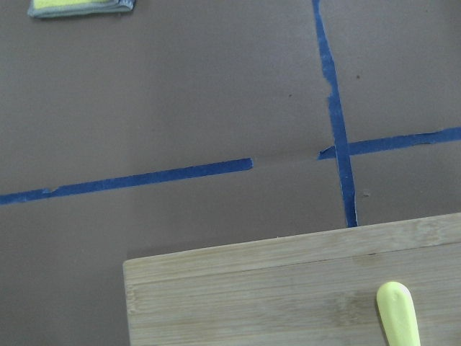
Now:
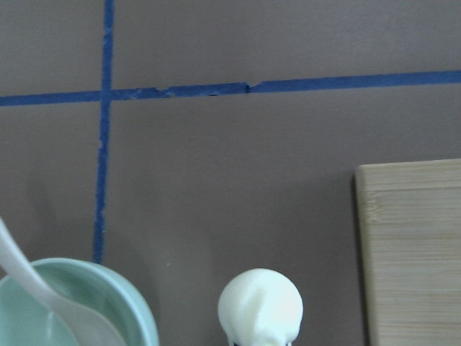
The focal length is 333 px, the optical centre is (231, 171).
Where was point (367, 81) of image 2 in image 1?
[139, 180]
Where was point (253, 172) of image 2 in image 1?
[55, 268]
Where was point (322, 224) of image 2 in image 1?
[108, 311]
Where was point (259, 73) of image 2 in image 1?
[57, 180]
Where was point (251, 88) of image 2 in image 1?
[51, 193]
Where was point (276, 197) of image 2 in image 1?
[73, 289]
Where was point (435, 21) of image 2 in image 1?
[190, 121]
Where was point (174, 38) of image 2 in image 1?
out of view
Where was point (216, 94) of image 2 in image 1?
[25, 200]
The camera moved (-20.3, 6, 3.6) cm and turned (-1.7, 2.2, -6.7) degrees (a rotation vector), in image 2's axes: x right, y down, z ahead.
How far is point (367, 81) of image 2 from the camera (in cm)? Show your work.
Same point in image 1: (139, 180)
Lens distortion: small
With the camera's turn undone = (139, 180) rotated by (1.7, -2.2, 6.7) degrees = (125, 159)
Shift in x = 125 - 367 = -242 px
Pixels from centre = 125 - 231 = -106 px
Depth = (focal length * move right - pixels from centre * move ahead) / shift = (333 * (-20.3) - (-106) * 3.6) / (-242) = (-6759.9 - (-381.6)) / (-242) = -6378.3 / (-242) = 26.4 cm
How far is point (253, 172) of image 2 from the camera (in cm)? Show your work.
Same point in image 1: (55, 268)
Lens distortion: small
With the camera's turn undone = (55, 268) rotated by (1.7, -2.2, 6.7) degrees = (30, 237)
Shift in x = 30 - 253 = -223 px
Pixels from centre = 30 - 231 = -201 px
Depth = (focal length * move right - pixels from centre * move ahead) / shift = (333 * (-20.3) - (-201) * 3.6) / (-223) = (-6759.9 - (-723.6)) / (-223) = -6036.3 / (-223) = 27.1 cm
